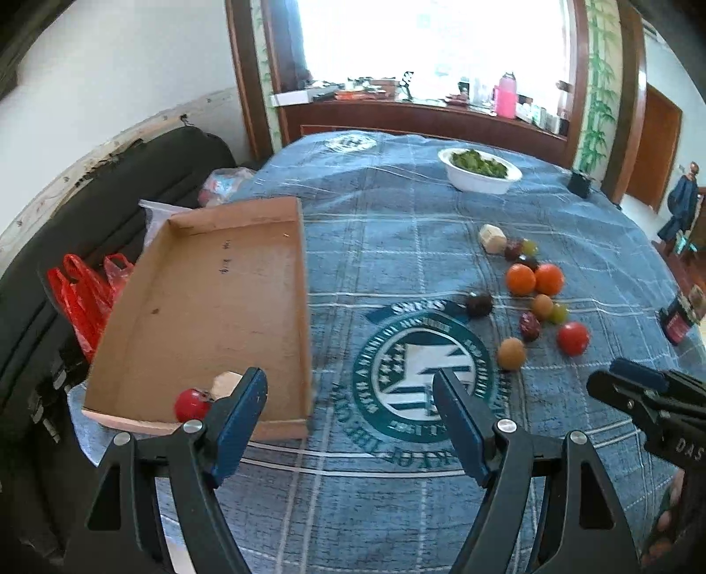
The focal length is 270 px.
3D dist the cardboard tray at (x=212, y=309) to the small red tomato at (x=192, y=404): 11.7 cm
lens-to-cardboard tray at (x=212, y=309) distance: 25.1 cm
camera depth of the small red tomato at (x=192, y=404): 15.7 cm
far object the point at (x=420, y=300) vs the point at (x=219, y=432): The point at (x=420, y=300)
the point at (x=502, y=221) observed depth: 34.6 cm
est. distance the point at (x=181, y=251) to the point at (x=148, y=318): 11.8 cm
